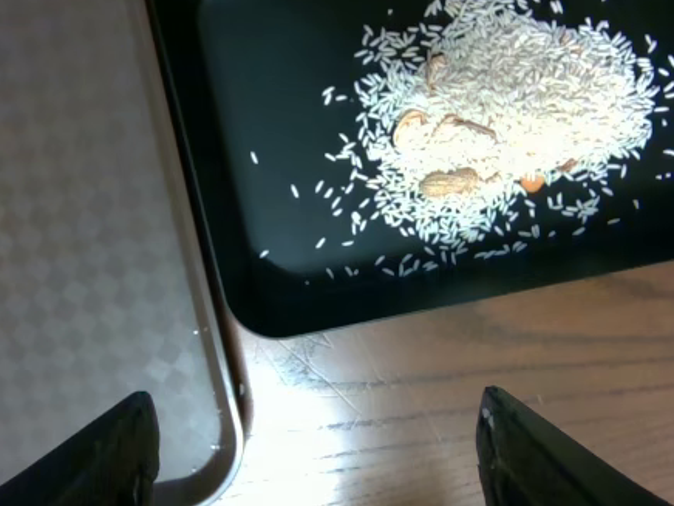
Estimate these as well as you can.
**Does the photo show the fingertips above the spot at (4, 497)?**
Yes.

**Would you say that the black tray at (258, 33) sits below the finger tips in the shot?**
No.

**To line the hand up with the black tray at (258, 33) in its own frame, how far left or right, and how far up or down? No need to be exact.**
3 centimeters left, then 7 centimeters up.

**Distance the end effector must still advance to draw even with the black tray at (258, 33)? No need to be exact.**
Around 21 centimeters.

